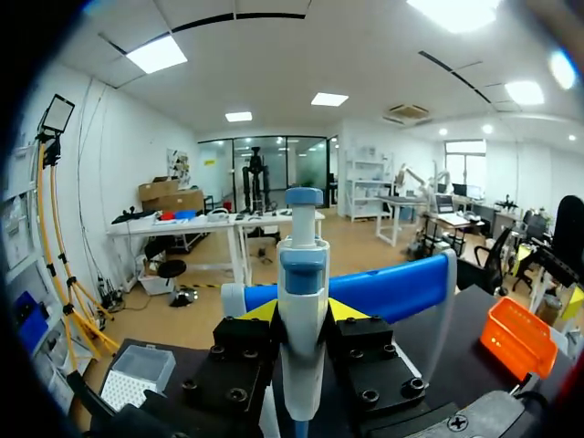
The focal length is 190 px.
- From where the camera stands, is the pipette near (302,274) or the point at (401,121) closer? Reply in plain English.
- The pipette near (302,274) is nearer.
- From where the camera stands, is the point at (390,322) or the point at (464,191) closer? Reply in plain English.
- The point at (390,322) is nearer.
- From where the camera stands, is the point at (202,227) or the point at (297,267) closer? Reply in plain English.
- The point at (297,267) is nearer.
- From where the camera stands, is the point at (136,246) or the point at (201,161) closer? Reply in plain English.
- The point at (136,246) is nearer.
- What is the true 3D distance from the pipette near (302,274) to the point at (201,161)? [m] Reply in plain English.
- About 6.23 m, straight-line.
- How far are the point at (136,246) and the point at (464,191) from each other? [m] Reply in plain English.
- Around 7.37 m, point to point.
- Can you estimate how far the point at (202,227) is from the point at (390,322)? [m] Reply in plain English.
- They're about 1.65 m apart.
